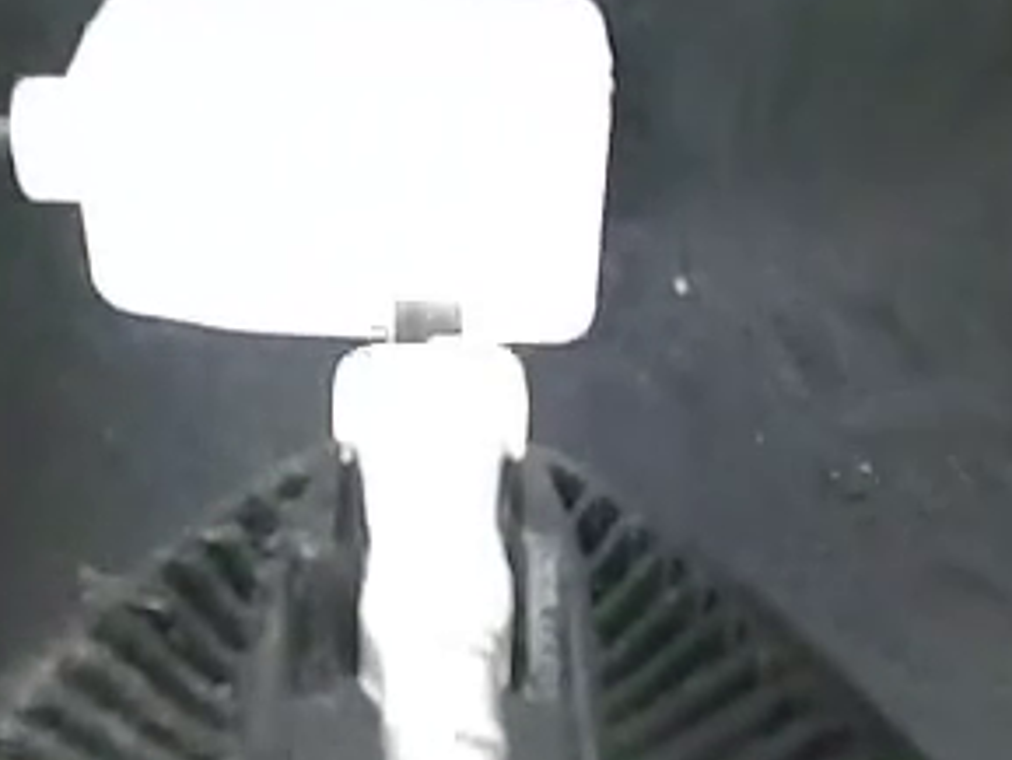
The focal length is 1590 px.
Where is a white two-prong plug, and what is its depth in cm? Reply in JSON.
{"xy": [439, 621], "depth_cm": 12.1}
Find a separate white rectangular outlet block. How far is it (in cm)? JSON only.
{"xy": [348, 148], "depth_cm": 14.1}
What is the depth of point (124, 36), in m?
0.146
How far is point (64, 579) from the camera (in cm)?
19.7
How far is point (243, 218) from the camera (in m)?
0.145
